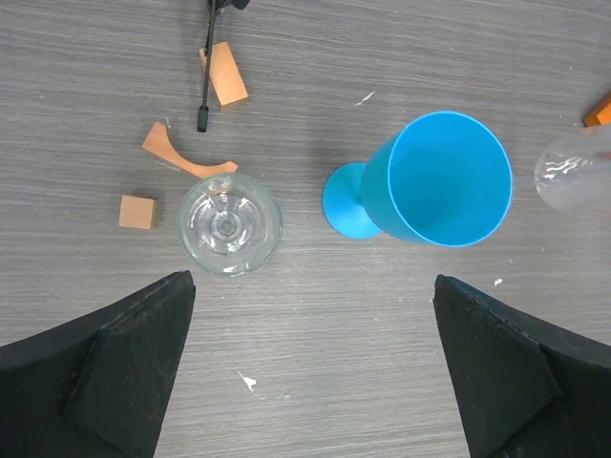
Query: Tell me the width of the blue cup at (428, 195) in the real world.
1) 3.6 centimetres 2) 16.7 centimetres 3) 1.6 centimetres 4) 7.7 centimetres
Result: 4)
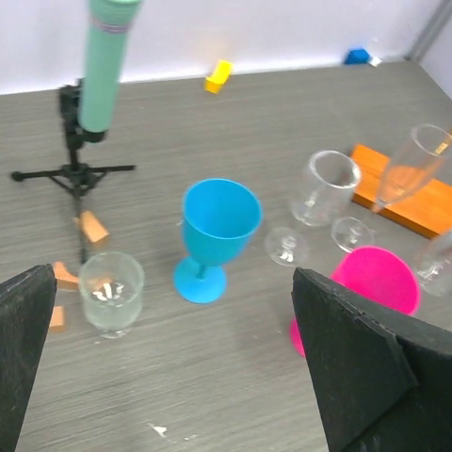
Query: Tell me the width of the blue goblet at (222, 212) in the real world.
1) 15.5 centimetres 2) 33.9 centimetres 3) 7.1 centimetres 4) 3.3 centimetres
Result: 3)
